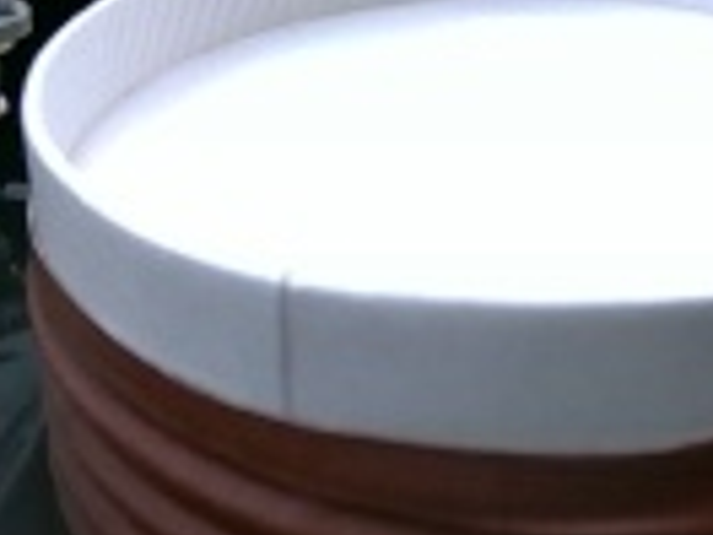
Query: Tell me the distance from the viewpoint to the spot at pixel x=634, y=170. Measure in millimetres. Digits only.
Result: 71
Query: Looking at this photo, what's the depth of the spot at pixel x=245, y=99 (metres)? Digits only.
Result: 0.08
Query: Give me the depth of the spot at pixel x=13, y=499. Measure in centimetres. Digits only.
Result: 8
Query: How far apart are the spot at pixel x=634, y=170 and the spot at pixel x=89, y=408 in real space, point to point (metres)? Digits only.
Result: 0.04
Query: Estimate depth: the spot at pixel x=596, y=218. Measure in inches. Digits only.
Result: 3
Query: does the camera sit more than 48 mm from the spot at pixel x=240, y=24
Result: yes
